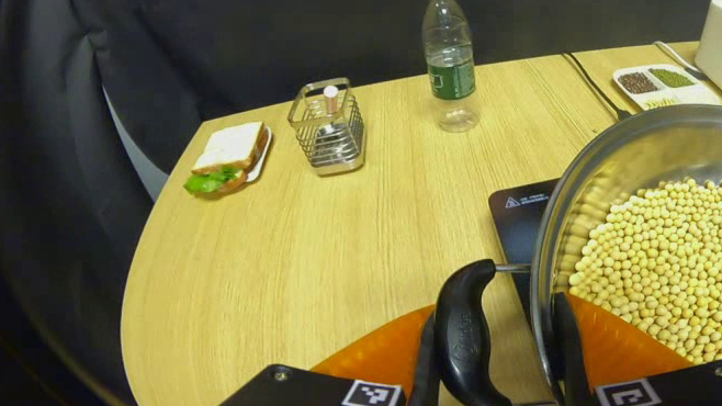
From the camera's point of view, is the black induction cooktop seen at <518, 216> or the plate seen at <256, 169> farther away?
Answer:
The plate.
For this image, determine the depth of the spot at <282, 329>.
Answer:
351 mm.
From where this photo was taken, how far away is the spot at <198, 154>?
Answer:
636 mm.
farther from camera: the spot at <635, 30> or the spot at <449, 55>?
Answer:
The spot at <635, 30>.
